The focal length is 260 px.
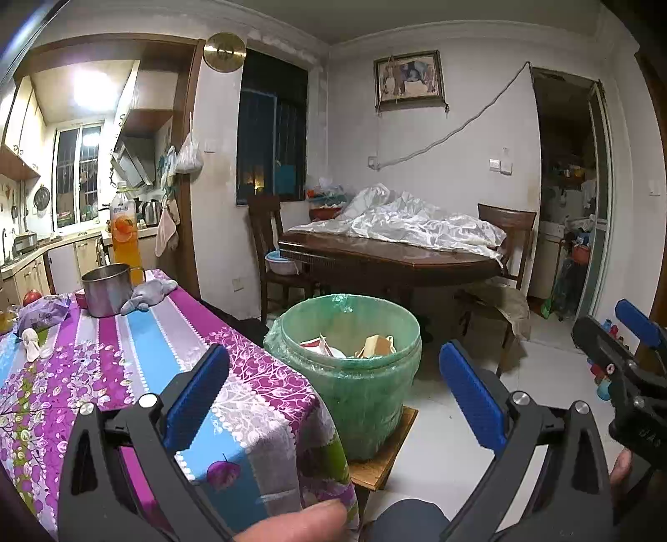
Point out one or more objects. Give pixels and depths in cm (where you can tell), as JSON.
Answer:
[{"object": "low wooden stool", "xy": [388, 450], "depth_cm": 43.4}, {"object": "red apple", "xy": [31, 297]}, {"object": "grey cloth", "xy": [150, 294], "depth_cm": 44.3}, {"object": "orange drink bottle", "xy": [123, 229], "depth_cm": 48.7}, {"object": "steel pot", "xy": [109, 288]}, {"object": "purple wrapper", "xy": [44, 315]}]

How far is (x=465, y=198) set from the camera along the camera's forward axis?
1608 mm

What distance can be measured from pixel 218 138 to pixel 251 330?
130.8 cm

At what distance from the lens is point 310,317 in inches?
20.41

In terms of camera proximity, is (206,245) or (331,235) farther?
(206,245)

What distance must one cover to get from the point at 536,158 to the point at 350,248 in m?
1.532

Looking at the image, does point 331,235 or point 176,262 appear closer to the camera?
point 331,235

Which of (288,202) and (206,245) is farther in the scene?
(288,202)

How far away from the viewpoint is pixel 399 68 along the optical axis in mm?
1541

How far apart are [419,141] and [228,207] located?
1.488m

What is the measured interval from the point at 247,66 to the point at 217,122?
644 millimetres

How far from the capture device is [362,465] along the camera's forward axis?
401 millimetres

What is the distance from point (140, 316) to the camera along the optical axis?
0.397m

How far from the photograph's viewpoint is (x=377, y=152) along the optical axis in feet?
6.336

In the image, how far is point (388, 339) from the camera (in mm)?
493

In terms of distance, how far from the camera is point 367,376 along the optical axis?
0.329 m

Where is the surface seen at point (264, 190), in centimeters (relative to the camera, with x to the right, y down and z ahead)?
(-56.5, -67.5, 188.7)

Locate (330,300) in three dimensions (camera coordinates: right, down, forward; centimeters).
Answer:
(-1.1, 5.3, 53.8)
